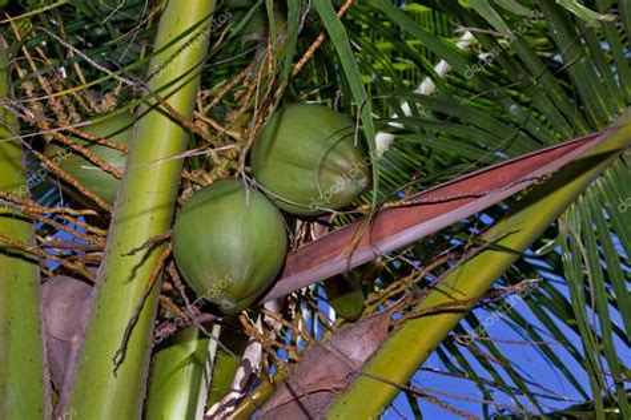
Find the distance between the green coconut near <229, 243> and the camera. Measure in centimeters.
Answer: 251 cm.
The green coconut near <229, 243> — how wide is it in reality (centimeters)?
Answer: 20 cm.
